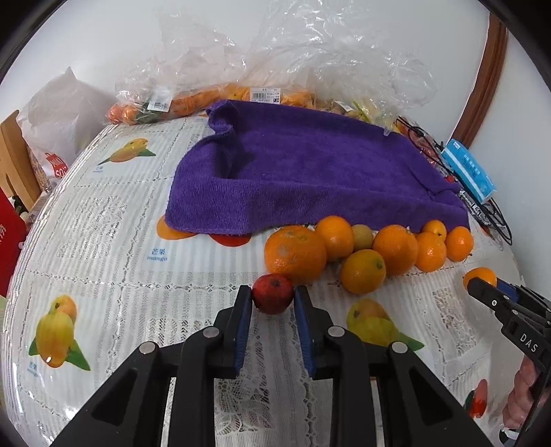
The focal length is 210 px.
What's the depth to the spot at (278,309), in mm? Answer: Around 121mm.
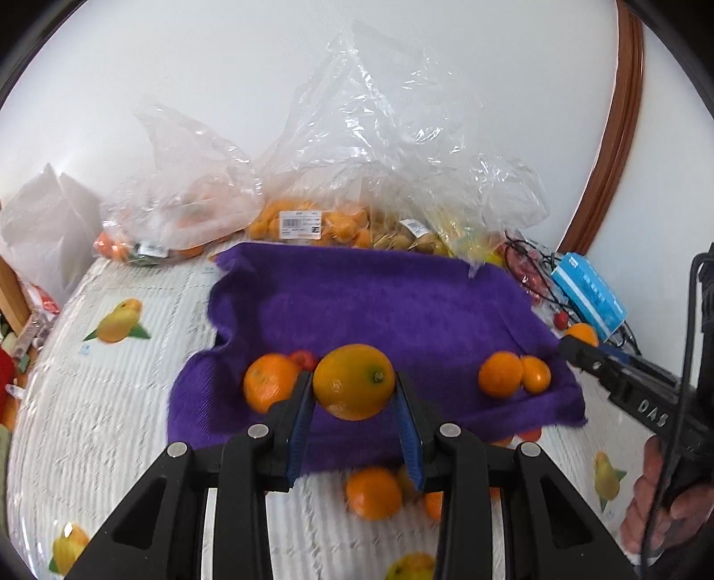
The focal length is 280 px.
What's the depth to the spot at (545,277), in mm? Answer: Around 362mm.
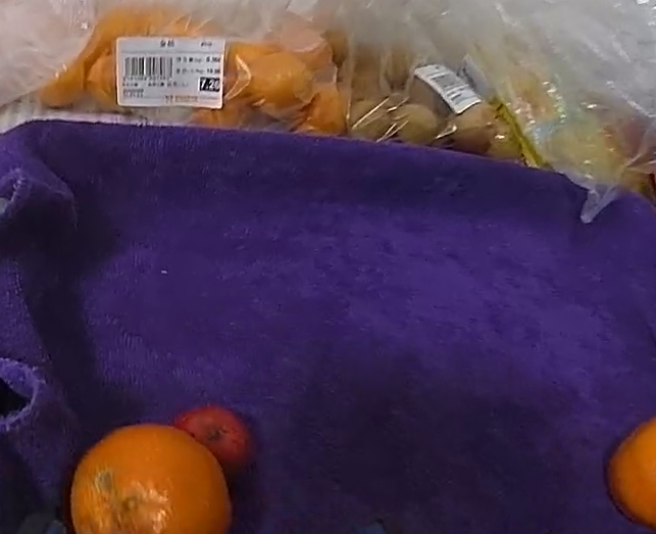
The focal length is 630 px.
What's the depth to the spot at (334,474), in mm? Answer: Around 195mm.
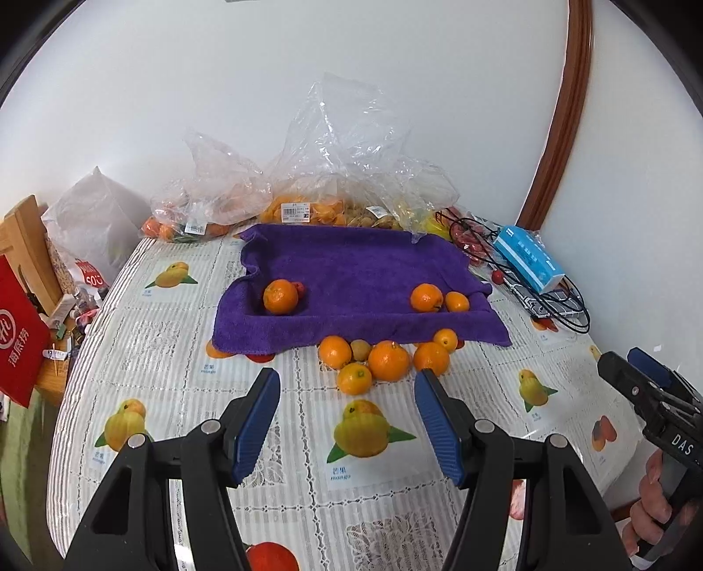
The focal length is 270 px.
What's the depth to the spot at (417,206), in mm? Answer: Around 383mm.
